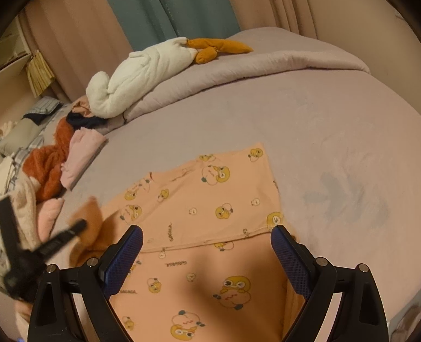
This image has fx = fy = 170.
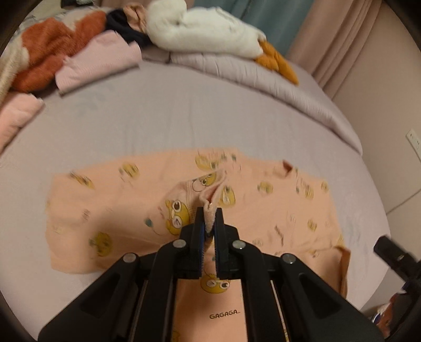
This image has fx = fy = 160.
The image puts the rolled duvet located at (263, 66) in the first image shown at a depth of 47.9 cm.
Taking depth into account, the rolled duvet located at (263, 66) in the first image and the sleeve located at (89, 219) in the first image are 63.5 cm apart.
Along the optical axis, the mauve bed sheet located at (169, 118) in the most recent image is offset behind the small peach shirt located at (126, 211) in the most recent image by 11.7 cm.
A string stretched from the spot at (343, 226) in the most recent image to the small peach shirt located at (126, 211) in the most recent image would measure 42.3 cm.
